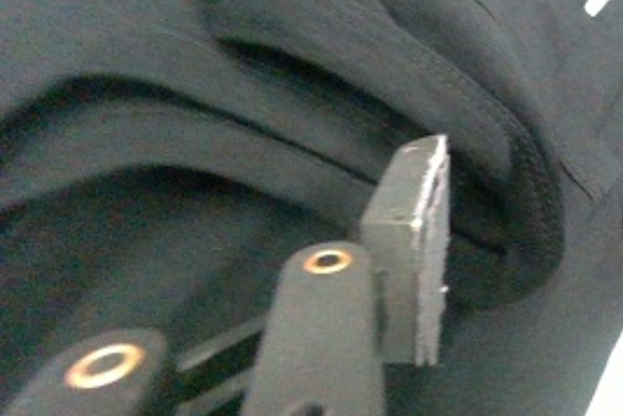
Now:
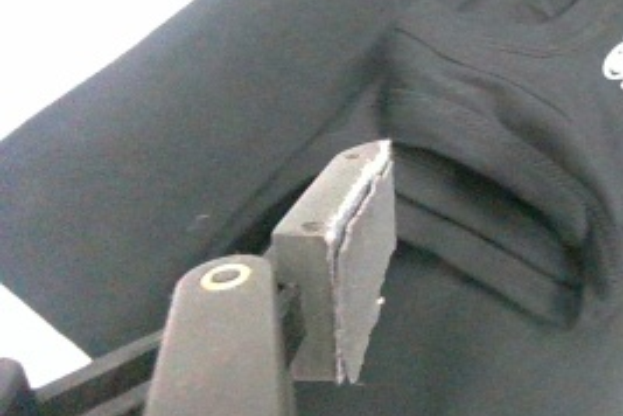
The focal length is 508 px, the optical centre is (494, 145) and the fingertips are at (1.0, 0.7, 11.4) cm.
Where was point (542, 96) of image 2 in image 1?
out of view
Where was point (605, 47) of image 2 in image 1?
out of view
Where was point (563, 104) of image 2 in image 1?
[492, 1]
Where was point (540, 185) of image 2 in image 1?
[447, 106]
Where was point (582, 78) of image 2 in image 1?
out of view
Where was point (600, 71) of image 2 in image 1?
out of view
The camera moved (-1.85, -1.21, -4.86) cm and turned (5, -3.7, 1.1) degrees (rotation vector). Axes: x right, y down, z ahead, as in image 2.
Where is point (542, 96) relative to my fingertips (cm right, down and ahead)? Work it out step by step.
Match in image 1: out of view, so can't triangulate
Estimated depth: about 18.5 cm
Right of the camera = (x - centre x) * depth / focal length = (542 - 494) * 18.5 / 508 = 1.7 cm
Down from the camera = (y - centre y) * depth / focal length = (96 - 145) * 18.5 / 508 = -1.8 cm
From the fingertips = (right, down, depth) - fingertips = (1.7, -1.8, 18.5) - (1.0, 0.7, 11.4) = (0.7, -2.5, 7.1) cm
Between the fingers? no
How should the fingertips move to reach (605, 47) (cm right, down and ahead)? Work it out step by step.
Match in image 1: out of view, so can't triangulate
Estimated depth: about 21.4 cm
Right of the camera = (x - centre x) * depth / focal length = (605 - 494) * 21.4 / 508 = 4.7 cm
Down from the camera = (y - centre y) * depth / focal length = (47 - 145) * 21.4 / 508 = -4.1 cm
From the fingertips = (right, down, depth) - fingertips = (4.7, -4.1, 21.4) - (1.0, 0.7, 11.4) = (3.7, -4.8, 10.0) cm
Between the fingers? no
